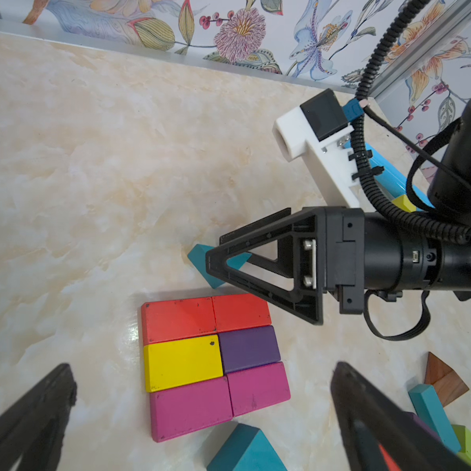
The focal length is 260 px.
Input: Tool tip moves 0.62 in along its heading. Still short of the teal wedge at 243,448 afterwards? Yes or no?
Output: yes
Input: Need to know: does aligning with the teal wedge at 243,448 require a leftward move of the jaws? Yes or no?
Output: no
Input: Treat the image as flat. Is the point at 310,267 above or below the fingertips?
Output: above
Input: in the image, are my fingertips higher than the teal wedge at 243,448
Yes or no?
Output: yes
